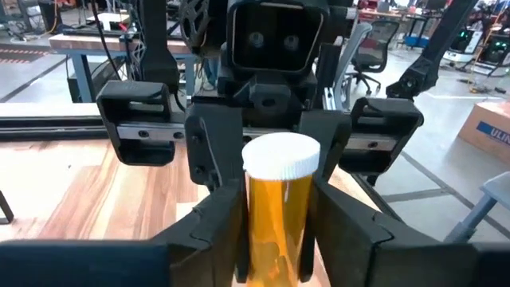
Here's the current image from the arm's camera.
| vertical error from the gripper's centerline to the white cap, wrist view | Up 2.1cm. |
